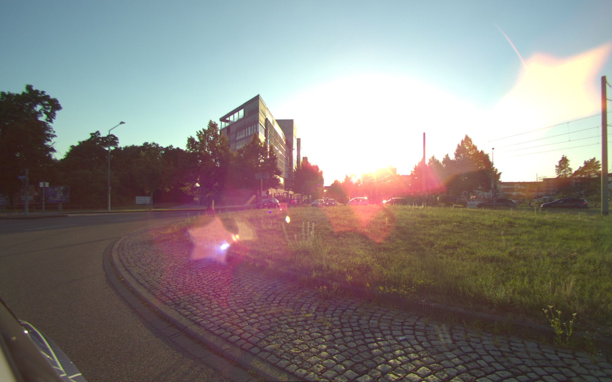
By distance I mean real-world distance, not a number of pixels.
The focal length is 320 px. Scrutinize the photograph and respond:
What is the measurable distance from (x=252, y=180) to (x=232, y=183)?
14.0 feet

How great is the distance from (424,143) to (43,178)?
50.1m

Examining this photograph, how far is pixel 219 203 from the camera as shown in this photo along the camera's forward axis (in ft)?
240

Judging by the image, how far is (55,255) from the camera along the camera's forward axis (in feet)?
26.8

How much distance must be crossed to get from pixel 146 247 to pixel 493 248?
8.52 m

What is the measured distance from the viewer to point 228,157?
4783cm

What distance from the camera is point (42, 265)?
6835 mm

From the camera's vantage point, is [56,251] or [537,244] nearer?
[537,244]

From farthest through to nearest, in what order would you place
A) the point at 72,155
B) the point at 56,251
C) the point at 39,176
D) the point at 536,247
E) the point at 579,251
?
the point at 72,155 > the point at 39,176 > the point at 56,251 > the point at 536,247 > the point at 579,251

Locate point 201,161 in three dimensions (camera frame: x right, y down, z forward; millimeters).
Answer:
(-14429, -3921, 45858)

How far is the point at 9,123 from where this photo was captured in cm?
3837

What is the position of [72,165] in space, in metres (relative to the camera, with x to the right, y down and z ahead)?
(-40.79, -4.27, 56.76)

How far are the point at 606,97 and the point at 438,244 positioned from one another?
20668mm

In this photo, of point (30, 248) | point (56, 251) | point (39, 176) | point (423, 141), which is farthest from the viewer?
point (39, 176)

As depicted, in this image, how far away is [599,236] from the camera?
7.88 metres

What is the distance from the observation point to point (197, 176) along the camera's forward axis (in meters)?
46.3

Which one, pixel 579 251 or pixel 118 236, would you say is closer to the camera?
pixel 579 251

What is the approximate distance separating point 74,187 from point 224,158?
24.0 meters

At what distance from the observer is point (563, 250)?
6.38 m

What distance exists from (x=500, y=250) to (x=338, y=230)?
15.6ft

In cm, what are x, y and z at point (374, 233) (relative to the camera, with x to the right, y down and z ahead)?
(213, 124, 930)

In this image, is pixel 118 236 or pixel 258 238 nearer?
pixel 258 238

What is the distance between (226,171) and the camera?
1867 inches
